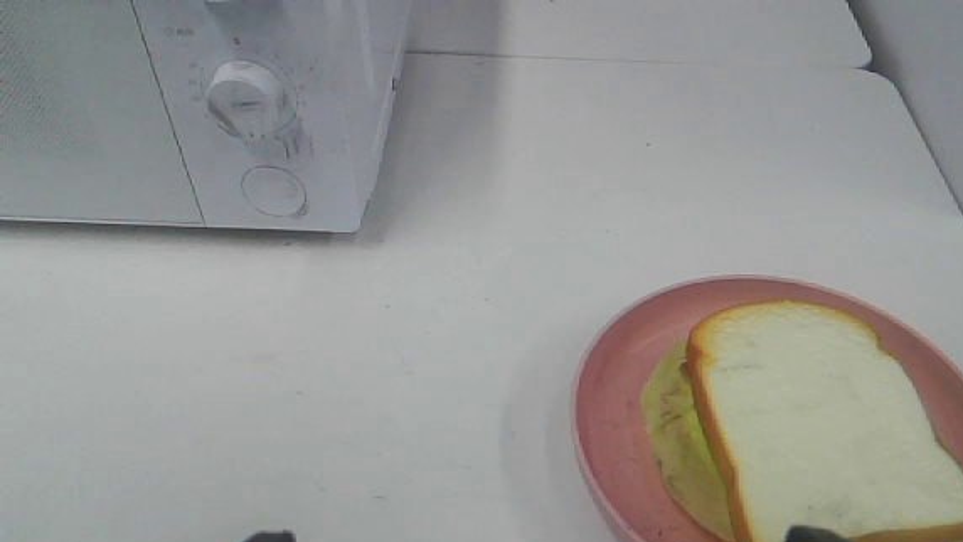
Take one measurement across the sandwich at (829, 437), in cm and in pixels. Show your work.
True size ≈ 12.3 cm
Edge pixels: (697, 522), (913, 384)
Size in the image = √((913 - 697)² + (522 - 384)²) = 256 px
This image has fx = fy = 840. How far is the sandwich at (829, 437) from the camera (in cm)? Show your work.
Depth = focal length × true size / size in the image = 840 × 12.3 / 256 = 40.4 cm
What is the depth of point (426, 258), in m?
0.52
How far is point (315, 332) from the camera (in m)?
0.48
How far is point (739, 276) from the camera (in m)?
0.47
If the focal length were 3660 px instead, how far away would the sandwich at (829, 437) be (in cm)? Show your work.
Depth = focal length × true size / size in the image = 3660 × 12.3 / 256 = 175.9 cm
